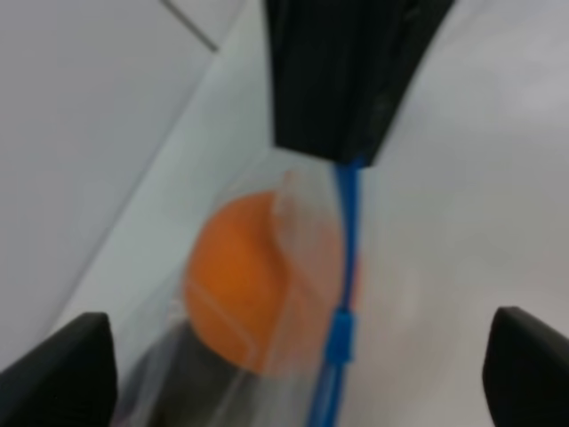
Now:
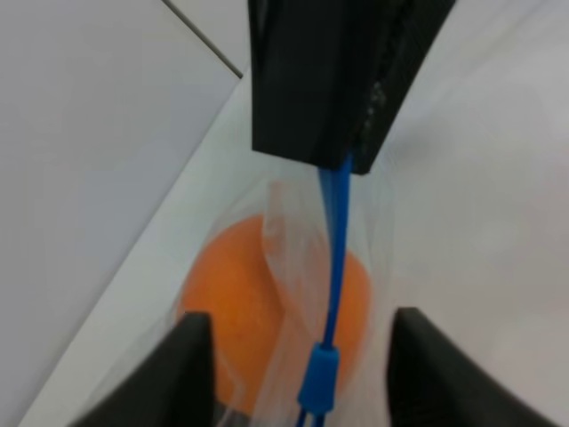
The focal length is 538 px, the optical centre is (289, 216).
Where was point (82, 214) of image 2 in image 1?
[67, 184]
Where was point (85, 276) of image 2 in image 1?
[72, 245]
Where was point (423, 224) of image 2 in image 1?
[405, 194]
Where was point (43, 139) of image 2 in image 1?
[25, 109]
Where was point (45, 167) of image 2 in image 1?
[29, 138]
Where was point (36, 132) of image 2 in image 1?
[18, 102]
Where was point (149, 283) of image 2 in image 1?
[137, 251]
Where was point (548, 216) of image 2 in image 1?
[521, 187]
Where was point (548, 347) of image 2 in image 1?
[519, 306]
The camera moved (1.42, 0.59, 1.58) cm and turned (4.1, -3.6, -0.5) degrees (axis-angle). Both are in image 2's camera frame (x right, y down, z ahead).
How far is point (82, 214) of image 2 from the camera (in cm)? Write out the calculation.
In image 1: (67, 184)
Lens distortion: small
Corrected for the turn = (67, 184) rotated by (-4.1, 3.6, 0.5) degrees = (106, 221)
Shift in x = 106 - 82 = 24 px
Pixels from centre = 106 - 289 = -183 px
Depth = (focal length * move right - pixels from centre * move ahead) / shift = (538 * 1.42 - (-183) * 1.58) / 24 = (763.96 - (-289.14)) / 24 = 1053.1 / 24 = 43.9 cm
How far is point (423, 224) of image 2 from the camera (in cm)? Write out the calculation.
In image 1: (405, 194)
Lens distortion: small
Corrected for the turn = (405, 194) rotated by (-4.1, 3.6, 0.5) degrees = (441, 234)
Shift in x = 441 - 423 = 18 px
Pixels from centre = 441 - 289 = 152 px
Depth = (focal length * move right - pixels from centre * move ahead) / shift = (538 * 1.42 - 152 * 1.58) / 18 = (763.96 - 240.16) / 18 = 523.8 / 18 = 29.1 cm
